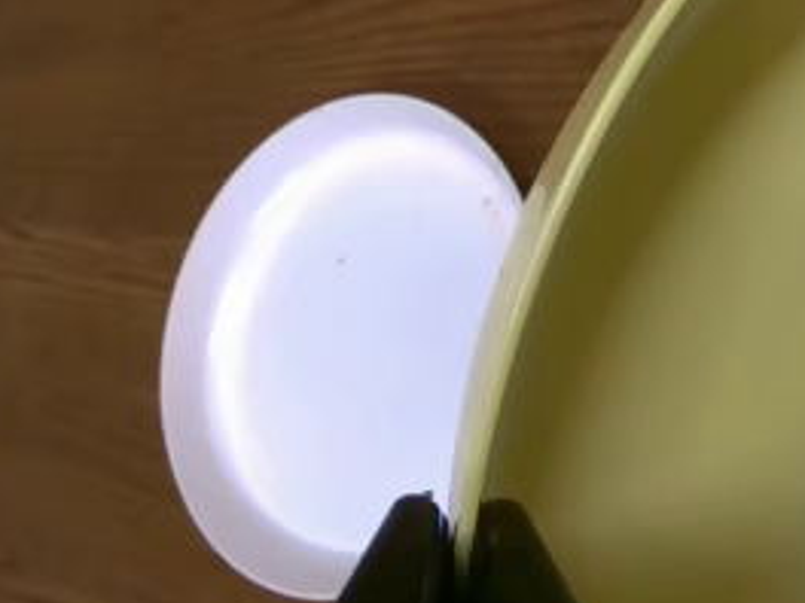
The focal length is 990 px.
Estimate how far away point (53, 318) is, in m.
0.512
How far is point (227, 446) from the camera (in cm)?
40.1
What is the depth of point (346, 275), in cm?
39.2
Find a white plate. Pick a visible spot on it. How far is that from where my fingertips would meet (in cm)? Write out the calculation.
Where the fingertips would meet: pixel (449, 550), depth ≈ 9.5 cm
White plate: pixel (349, 242), depth ≈ 39.6 cm
Forward = object depth − fingertip depth = 39.6 − 9.5 = 30.1 cm
Right of the fingertips ≈ -4.3 cm
Down from the fingertips ≈ -1.7 cm
Straight-line distance = √(forward² + right² + down²) = √(30.1² + (-4.3)² + (-1.7)²) = 30.5 cm
